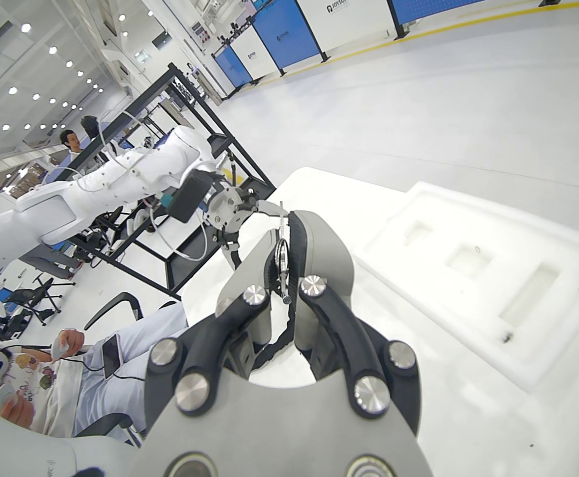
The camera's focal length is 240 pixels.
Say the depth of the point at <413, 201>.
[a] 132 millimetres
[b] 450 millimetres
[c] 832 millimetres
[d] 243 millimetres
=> [b] 450 millimetres
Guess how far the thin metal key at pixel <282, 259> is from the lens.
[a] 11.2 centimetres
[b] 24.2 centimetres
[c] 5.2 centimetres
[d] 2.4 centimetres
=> [a] 11.2 centimetres
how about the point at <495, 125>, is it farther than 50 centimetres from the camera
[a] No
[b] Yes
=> [b] Yes
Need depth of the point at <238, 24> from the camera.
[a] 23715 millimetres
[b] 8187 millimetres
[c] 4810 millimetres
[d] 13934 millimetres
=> [c] 4810 millimetres
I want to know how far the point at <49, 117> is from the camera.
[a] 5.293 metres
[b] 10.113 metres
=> [a] 5.293 metres
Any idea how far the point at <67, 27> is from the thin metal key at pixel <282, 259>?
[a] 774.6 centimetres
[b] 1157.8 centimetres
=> [a] 774.6 centimetres
